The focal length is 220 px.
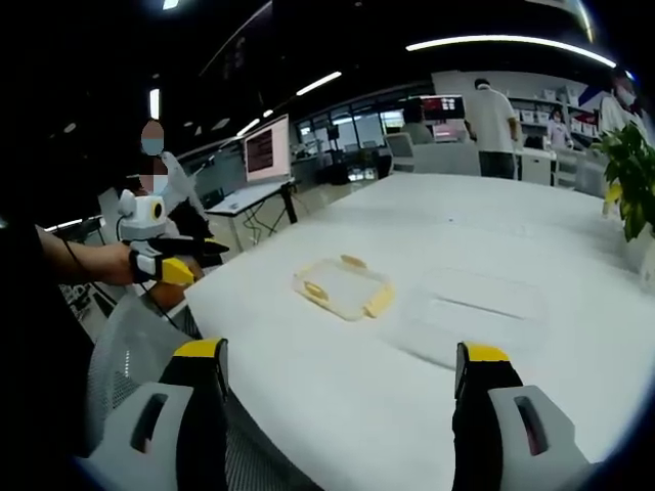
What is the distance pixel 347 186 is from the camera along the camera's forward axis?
463.5 centimetres

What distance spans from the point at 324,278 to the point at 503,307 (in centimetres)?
32.2

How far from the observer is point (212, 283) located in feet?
1.668

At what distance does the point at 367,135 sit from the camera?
490.5 centimetres

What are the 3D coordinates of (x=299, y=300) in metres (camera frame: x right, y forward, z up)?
(-0.064, 0.379, -0.091)

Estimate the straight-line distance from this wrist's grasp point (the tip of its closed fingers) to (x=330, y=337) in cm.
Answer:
17.7

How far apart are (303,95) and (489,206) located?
6263 millimetres

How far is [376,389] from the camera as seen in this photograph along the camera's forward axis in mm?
203

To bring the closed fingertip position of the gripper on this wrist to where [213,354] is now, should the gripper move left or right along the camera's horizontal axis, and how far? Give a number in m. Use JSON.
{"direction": "left", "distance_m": 0.070}

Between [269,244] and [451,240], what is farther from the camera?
[269,244]

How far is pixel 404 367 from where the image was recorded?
21.8 centimetres

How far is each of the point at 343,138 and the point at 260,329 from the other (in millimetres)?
5629

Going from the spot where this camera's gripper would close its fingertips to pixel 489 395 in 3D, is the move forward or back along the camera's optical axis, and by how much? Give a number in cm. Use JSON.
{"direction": "back", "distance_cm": 7.6}

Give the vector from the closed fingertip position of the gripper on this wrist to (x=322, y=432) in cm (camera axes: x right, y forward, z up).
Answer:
(-2.4, 3.9, -13.5)

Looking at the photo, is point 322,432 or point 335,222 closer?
point 322,432

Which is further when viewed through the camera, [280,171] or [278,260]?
[280,171]

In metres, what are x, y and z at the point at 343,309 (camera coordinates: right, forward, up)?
(0.013, 0.333, -0.094)

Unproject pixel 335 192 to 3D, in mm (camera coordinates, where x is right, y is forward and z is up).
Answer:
(1, 4381, 1165)

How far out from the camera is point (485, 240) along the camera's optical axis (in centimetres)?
39.6

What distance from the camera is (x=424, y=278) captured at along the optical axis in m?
0.351

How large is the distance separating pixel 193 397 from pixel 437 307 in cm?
31.0

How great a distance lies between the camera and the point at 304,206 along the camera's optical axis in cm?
399.1

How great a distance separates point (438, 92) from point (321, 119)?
3169mm

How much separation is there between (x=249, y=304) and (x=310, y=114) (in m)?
6.174

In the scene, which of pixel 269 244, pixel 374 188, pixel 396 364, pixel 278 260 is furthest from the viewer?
pixel 374 188

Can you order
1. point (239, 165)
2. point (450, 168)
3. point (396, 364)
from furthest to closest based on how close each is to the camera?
point (239, 165), point (450, 168), point (396, 364)

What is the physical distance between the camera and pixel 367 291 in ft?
1.178
